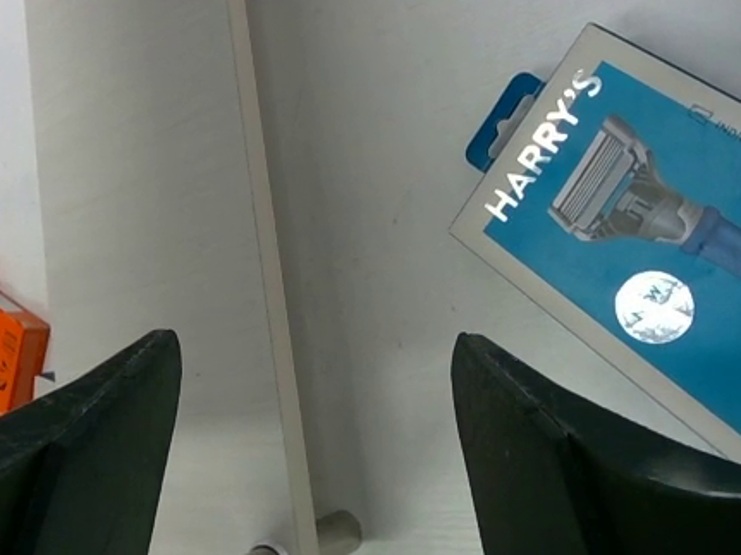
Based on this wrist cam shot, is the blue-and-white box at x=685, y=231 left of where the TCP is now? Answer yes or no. no
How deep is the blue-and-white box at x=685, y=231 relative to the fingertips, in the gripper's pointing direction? 92 mm
